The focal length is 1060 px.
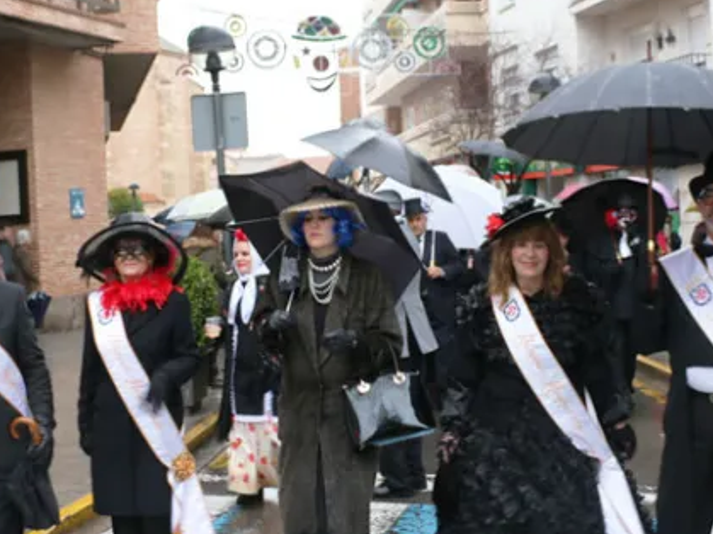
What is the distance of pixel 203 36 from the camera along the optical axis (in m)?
10.8

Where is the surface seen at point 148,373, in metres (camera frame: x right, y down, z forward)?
(-0.94, 0.48, 4.80)

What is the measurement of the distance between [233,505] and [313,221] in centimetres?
298

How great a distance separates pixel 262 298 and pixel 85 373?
2.98 feet

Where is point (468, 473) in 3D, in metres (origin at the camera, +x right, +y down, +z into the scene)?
(0.45, 0.83, 4.28)

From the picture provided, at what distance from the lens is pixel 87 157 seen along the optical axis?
59.2ft

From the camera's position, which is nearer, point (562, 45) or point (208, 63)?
point (208, 63)

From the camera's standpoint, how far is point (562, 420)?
4.21 meters

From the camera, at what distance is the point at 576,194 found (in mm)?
6133

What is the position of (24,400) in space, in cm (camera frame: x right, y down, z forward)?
(-144, 58, 462)

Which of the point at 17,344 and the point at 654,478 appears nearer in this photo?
the point at 17,344

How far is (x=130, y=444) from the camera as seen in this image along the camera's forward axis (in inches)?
190

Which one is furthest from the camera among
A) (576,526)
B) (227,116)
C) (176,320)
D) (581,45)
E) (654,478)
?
(581,45)

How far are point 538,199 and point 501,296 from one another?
441mm

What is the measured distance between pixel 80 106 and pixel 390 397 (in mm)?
14700

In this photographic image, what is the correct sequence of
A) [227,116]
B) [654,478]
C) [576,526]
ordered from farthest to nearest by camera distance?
[227,116]
[654,478]
[576,526]

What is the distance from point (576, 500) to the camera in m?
4.16

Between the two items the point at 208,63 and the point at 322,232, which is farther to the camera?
the point at 208,63

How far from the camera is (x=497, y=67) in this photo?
32584 millimetres

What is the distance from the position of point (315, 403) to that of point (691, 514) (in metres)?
1.64

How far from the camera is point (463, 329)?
4.42 metres

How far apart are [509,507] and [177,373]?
1605mm

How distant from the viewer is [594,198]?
242 inches
